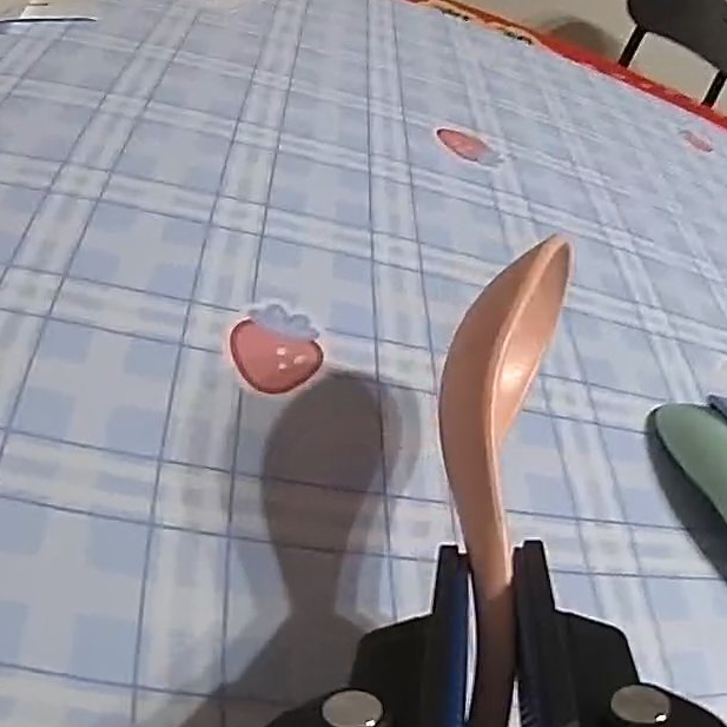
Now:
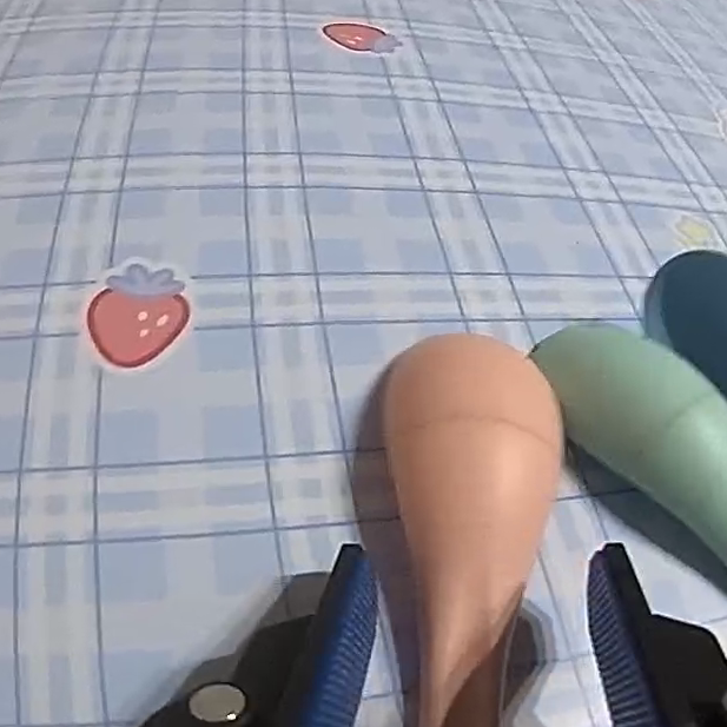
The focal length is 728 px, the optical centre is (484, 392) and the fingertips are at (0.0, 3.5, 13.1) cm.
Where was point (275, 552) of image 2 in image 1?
[388, 575]
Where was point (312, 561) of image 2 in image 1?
[419, 590]
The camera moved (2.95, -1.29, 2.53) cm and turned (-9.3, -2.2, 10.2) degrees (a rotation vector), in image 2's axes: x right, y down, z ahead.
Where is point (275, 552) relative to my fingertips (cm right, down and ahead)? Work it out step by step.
Same point in image 1: (388, 575)
Lens distortion: small
Corrected for the turn = (388, 575) rotated by (9.3, 2.2, -10.2) degrees = (441, 465)
Disparity in x = 441 − 275 = 166 px
Pixels from centre = 441 − 484 = -43 px
Depth = (focal length × move right − pixels from centre × move ahead) ÷ disparity = (728 × 2.95 − (-43) × 2.53) ÷ 166 = (2147.6 − (-108.79)) ÷ 166 = 2256.39 ÷ 166 = 13.6 cm
Right of the camera ≈ -4.1 cm
Down from the camera ≈ 3.1 cm
From the fingertips = (right, down, depth) − fingertips = (-4.1, 3.1, 13.6) − (0.0, 3.5, 13.1) = (-4.1, -0.4, 0.5) cm
If I closed now, would that point be between the fingertips? maybe
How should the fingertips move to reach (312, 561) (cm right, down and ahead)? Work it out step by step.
Same point in image 1: (419, 590)
Lens distortion: small
Corrected for the turn = (419, 590) rotated by (9.3, 2.2, -10.2) degrees = (473, 473)
Disparity in x = 473 − 312 = 161 px
Pixels from centre = 473 − 484 = -11 px
Depth = (focal length × move right − pixels from centre × move ahead) ÷ disparity = (728 × 2.95 − (-11) × 2.53) ÷ 161 = (2147.6 − (-27.83)) ÷ 161 = 2175.43 ÷ 161 = 13.5 cm
Right of the camera ≈ -3.3 cm
Down from the camera ≈ 3.3 cm
From the fingertips = (right, down, depth) − fingertips = (-3.3, 3.3, 13.5) − (0.0, 3.5, 13.1) = (-3.3, -0.2, 0.4) cm
If I closed now, would that point be between the fingertips? maybe
